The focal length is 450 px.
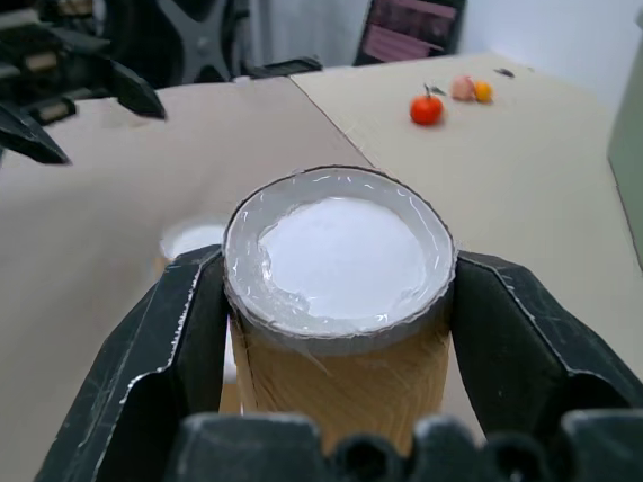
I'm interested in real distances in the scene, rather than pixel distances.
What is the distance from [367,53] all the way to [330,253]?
1.140m

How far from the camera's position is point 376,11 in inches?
42.04

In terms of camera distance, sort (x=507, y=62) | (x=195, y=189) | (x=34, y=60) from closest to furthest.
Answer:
1. (x=34, y=60)
2. (x=195, y=189)
3. (x=507, y=62)

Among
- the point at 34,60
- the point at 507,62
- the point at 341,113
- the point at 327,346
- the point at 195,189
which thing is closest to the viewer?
the point at 327,346

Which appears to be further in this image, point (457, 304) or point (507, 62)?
point (507, 62)

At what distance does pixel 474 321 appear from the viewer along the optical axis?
0.085 m

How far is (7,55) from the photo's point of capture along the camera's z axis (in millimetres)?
245

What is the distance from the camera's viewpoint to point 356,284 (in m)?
0.092

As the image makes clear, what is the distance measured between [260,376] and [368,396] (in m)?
0.023

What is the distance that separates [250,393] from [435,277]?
0.048 m

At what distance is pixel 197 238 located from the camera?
0.798ft

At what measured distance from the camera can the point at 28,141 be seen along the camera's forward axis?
221mm

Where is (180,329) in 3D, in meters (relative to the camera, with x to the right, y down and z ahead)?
(-0.020, 0.013, 0.063)

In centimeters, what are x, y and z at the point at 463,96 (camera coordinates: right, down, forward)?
(19.7, -20.1, 61.9)

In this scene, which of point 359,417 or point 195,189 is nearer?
point 359,417

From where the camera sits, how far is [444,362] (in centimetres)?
10.2

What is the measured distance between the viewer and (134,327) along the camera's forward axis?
65 mm

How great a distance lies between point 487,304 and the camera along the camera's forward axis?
80mm

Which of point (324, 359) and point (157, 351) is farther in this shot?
point (324, 359)

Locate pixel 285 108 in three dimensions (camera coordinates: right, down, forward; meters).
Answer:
(-0.049, -0.183, 0.611)

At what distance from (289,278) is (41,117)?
26.2cm

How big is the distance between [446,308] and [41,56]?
11.20 inches
